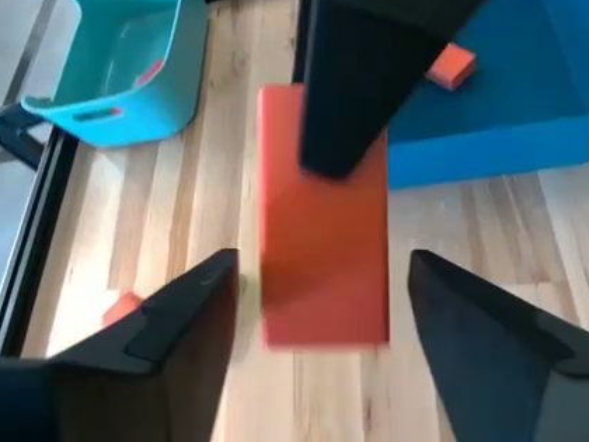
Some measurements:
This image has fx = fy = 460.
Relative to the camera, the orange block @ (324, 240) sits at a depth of 9.8 centimeters.
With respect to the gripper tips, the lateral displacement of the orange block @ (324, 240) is 0.3 centimeters left.
